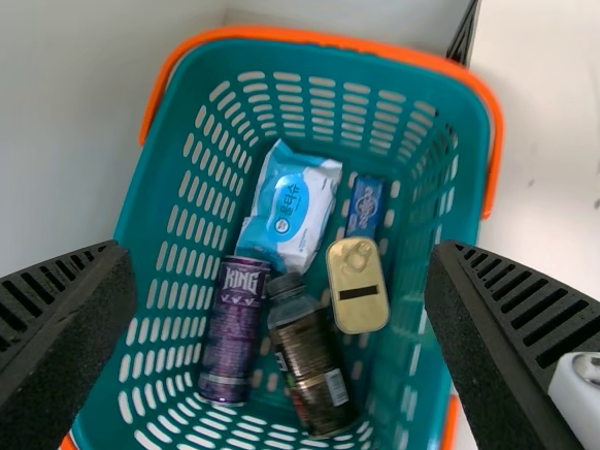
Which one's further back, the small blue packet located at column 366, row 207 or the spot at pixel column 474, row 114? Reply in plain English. As for the small blue packet located at column 366, row 207 and the spot at pixel column 474, row 114, the farther away is the small blue packet located at column 366, row 207.
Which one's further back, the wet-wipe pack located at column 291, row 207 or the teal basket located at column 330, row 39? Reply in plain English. As for the wet-wipe pack located at column 291, row 207 and the teal basket located at column 330, row 39, the farther away is the wet-wipe pack.
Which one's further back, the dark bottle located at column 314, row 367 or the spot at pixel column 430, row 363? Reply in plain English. As for the dark bottle located at column 314, row 367 and the spot at pixel column 430, row 363, the farther away is the dark bottle located at column 314, row 367.
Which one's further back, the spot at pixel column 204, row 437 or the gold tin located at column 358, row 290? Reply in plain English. As for the spot at pixel column 204, row 437 and the gold tin located at column 358, row 290, the farther away is the gold tin located at column 358, row 290.
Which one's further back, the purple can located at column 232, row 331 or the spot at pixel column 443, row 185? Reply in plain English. As for the purple can located at column 232, row 331 and the spot at pixel column 443, row 185, the farther away is the purple can located at column 232, row 331.
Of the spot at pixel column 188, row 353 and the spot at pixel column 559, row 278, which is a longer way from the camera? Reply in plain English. For the spot at pixel column 188, row 353 versus the spot at pixel column 559, row 278, the deeper object is the spot at pixel column 188, row 353.
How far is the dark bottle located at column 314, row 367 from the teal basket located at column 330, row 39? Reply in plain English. Measured in 3D, the distance from the dark bottle located at column 314, row 367 to the teal basket located at column 330, row 39 is 304 mm.
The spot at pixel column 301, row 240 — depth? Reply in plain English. The spot at pixel column 301, row 240 is at a depth of 450 mm.
